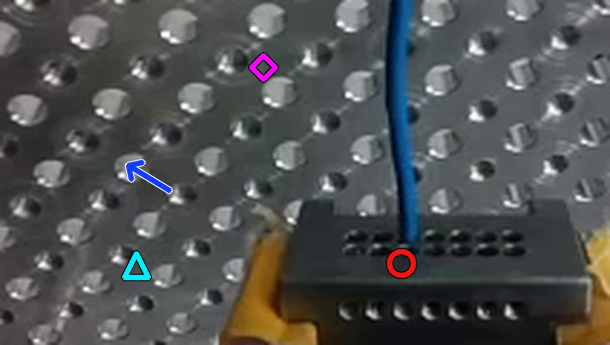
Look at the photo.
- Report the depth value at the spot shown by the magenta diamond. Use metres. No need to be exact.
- Around 0.21 m
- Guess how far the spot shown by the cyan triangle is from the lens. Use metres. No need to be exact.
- Around 0.25 m
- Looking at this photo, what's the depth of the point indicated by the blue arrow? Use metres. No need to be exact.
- Around 0.23 m
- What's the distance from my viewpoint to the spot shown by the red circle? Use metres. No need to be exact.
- Around 0.12 m
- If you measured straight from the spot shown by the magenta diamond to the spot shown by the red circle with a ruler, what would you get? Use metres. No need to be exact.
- Around 0.10 m
